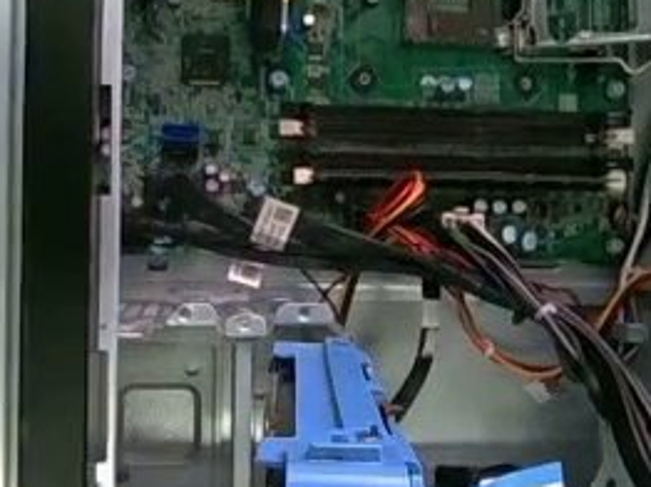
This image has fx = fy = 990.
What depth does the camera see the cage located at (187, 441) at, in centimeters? 44.7 centimeters
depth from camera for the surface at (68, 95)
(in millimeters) 272 millimeters
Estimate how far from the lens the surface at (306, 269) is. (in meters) 0.404 meters
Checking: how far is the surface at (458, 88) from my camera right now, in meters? 0.446 meters
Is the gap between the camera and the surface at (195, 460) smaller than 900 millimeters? Yes
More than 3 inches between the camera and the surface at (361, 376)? Yes
